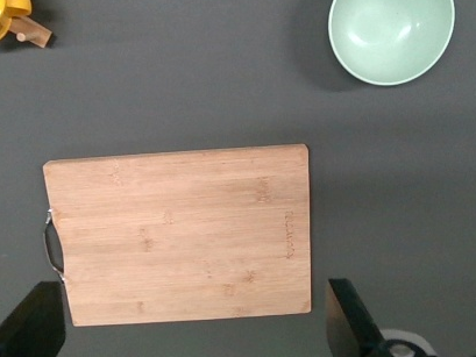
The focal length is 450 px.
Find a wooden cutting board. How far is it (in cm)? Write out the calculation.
Position in the image: (189, 235)
Endpoints: (61, 244), (308, 228)
Span in pixels = sqrt((308 - 61)**2 + (244 - 228)**2) = 248 px
Physical span ~ 32.4 cm
Depth = focal length * physical span / span in pixels = 450 * 32.4 / 248 = 58.8 cm
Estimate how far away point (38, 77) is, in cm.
54.4
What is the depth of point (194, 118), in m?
0.56
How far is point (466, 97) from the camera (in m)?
0.55
